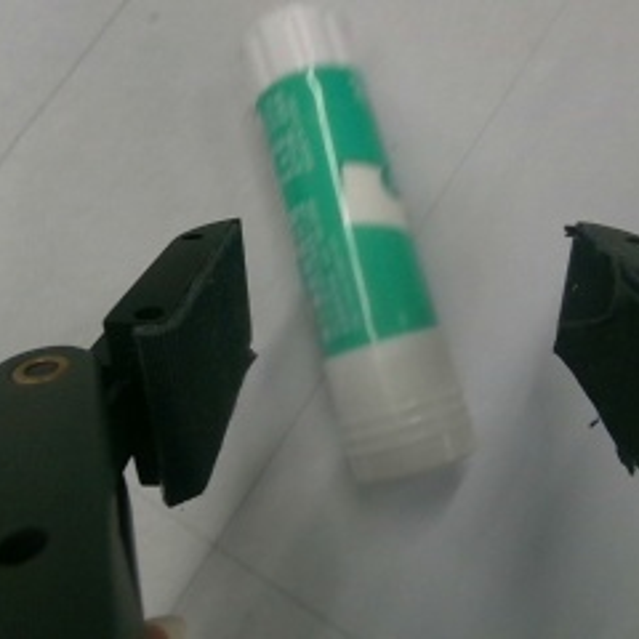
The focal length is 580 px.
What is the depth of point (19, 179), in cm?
13.5
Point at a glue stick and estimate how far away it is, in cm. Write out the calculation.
Location: (390, 368)
Edge pixels: (298, 253), (409, 224)
Apparent span = √((409 − 298)² + (253 − 224)²) = 115 px
Real span ≈ 2.3 cm
Distance from the camera = focal length × real span / apparent span = 580 × 2.3 / 115 = 11.6 cm
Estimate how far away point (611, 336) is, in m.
0.096
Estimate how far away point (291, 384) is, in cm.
13.0
